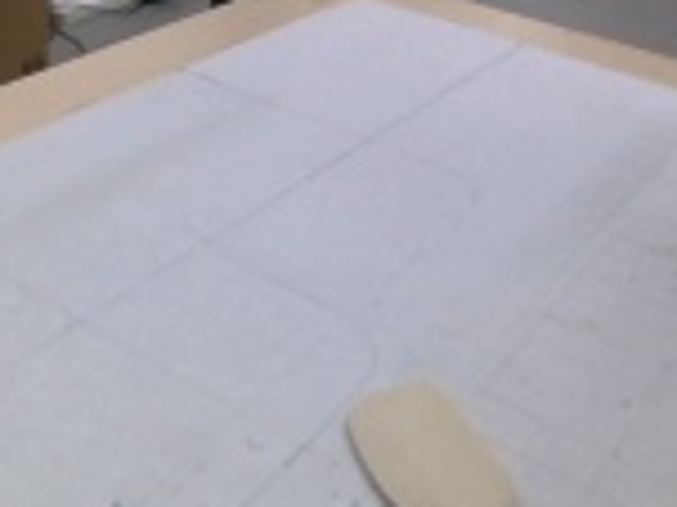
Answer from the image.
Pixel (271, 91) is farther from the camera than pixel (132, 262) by 6.1 inches.
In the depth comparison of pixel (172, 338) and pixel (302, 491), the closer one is pixel (302, 491).
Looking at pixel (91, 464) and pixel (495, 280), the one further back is pixel (495, 280).
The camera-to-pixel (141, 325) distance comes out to 14.3 inches.
